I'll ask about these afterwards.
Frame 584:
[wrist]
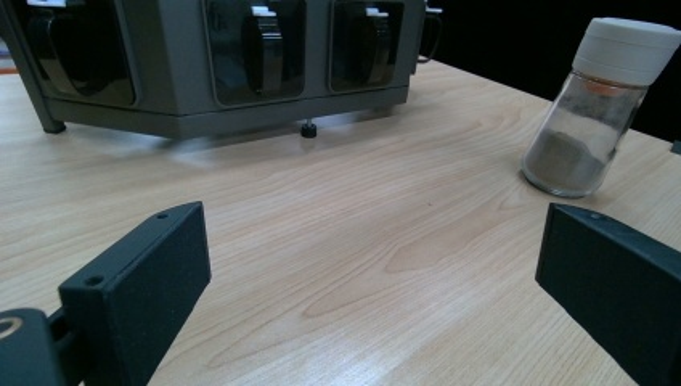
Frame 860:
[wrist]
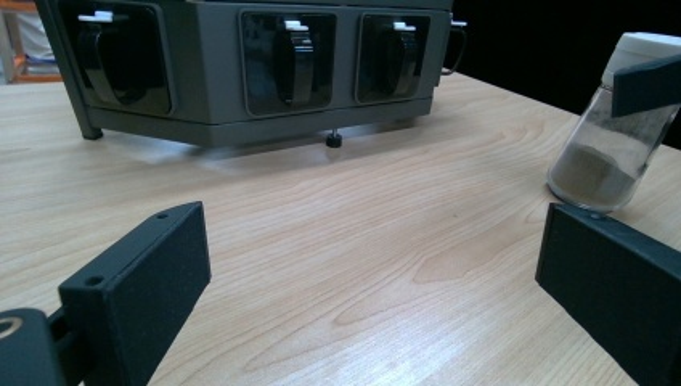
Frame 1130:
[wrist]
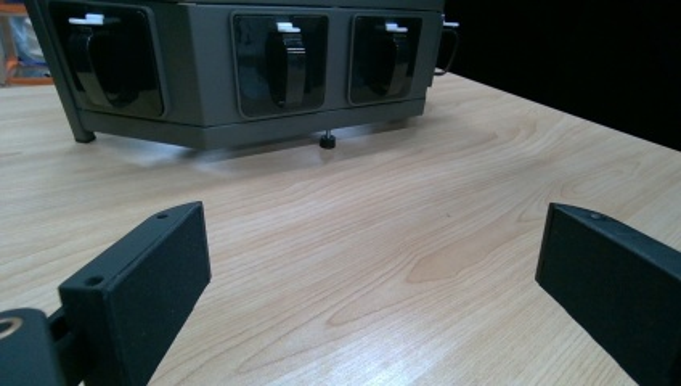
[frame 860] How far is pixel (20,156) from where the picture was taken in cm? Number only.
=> 30.9
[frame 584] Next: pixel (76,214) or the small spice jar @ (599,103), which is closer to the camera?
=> pixel (76,214)
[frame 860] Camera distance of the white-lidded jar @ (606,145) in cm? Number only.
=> 28.8
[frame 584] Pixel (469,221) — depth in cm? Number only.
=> 27.4
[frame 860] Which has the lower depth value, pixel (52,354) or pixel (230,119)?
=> pixel (52,354)
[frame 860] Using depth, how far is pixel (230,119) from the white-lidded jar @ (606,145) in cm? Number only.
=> 32.0
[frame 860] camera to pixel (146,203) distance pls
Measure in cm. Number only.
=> 26.9
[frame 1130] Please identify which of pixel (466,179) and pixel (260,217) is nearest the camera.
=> pixel (260,217)
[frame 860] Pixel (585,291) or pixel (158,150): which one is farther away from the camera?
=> pixel (158,150)
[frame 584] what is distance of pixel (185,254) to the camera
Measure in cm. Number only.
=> 8.3
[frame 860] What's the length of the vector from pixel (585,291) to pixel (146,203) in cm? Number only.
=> 28.0
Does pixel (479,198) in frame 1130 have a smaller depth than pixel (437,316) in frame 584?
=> no
